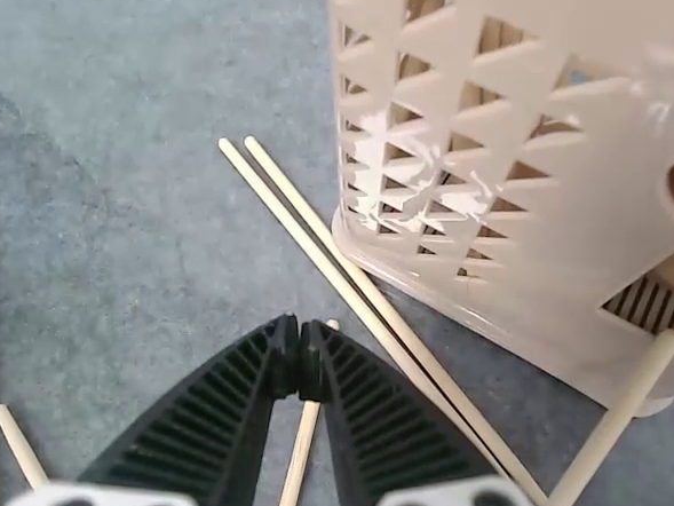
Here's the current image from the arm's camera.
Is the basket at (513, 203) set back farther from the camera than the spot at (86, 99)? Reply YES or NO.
NO
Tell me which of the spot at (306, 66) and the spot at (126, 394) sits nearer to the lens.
The spot at (126, 394)
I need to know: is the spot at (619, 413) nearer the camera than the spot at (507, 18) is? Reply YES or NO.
NO
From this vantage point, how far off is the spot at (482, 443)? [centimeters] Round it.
19 cm
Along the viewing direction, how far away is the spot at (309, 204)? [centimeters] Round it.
23 cm
